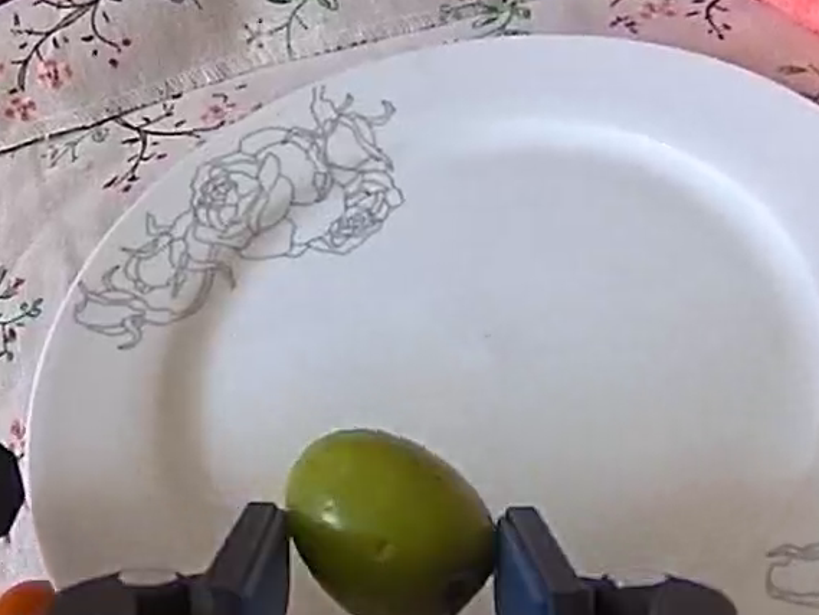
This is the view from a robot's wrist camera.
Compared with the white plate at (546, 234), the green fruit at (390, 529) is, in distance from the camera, closer.
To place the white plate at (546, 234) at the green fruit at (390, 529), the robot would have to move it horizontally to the left in the image.
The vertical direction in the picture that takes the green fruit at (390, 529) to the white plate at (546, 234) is up.
